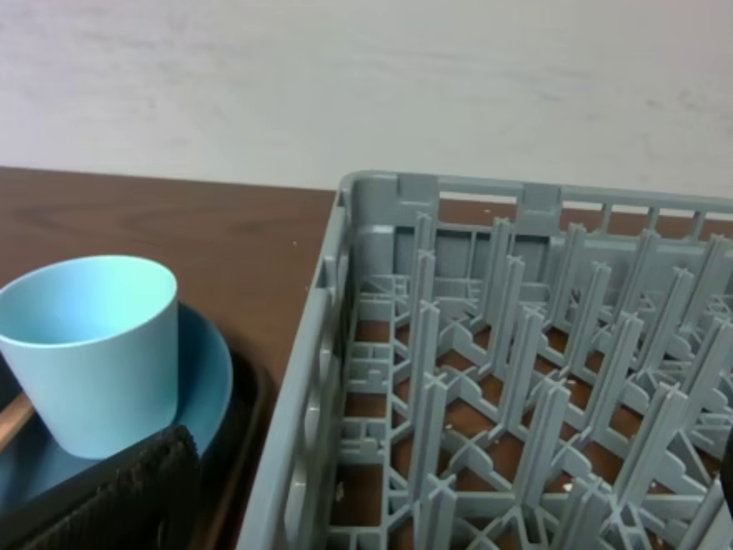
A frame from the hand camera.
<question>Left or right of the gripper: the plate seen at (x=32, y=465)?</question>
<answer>Left</answer>
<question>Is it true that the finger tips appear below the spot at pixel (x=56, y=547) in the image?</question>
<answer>No</answer>
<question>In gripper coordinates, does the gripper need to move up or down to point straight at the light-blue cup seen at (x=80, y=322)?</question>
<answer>Down</answer>
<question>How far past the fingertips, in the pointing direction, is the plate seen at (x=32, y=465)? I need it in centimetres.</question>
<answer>Around 12.7 centimetres</answer>
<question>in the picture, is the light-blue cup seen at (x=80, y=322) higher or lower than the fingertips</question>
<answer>Higher</answer>
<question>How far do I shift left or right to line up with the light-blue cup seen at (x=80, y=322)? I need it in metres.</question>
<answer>0.192 metres to the left</answer>
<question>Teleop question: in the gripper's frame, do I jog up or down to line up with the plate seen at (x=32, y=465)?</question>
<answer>Down</answer>
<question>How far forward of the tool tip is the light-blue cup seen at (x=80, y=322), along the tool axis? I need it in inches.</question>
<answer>Around 6.7 inches</answer>
